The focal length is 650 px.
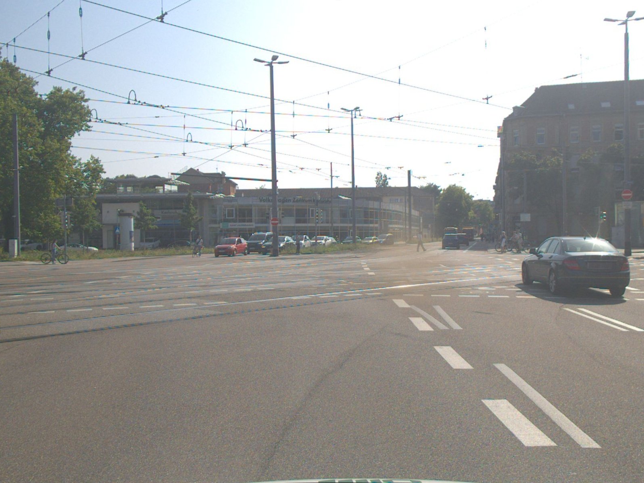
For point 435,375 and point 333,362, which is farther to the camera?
point 333,362

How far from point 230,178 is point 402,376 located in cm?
4251

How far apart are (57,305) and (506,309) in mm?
9851

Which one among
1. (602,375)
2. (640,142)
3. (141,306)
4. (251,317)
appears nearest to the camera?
(602,375)

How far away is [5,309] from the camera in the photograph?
14031 mm

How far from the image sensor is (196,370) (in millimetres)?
7600

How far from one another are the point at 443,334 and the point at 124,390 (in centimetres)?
540

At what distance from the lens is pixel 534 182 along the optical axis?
2917 inches

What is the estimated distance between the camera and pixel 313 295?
53.6ft

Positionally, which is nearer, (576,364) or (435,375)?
(435,375)

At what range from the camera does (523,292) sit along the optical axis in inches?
659

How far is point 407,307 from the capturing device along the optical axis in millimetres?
13544

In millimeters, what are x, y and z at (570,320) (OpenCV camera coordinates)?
(4575, 1380, 11875)

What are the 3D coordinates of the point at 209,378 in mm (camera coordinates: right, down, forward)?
(-1238, 1432, 7167)

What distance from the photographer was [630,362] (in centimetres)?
814

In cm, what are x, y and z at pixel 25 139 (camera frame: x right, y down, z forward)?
(-2677, -883, 5922)

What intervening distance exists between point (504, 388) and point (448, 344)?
113 inches

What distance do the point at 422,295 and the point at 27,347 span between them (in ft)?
31.7

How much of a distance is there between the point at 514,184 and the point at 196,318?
215ft

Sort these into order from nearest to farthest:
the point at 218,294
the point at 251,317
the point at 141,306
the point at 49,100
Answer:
the point at 251,317 → the point at 141,306 → the point at 218,294 → the point at 49,100

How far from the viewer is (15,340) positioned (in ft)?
31.8

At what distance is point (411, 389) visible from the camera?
22.0ft

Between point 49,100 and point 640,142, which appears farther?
point 640,142
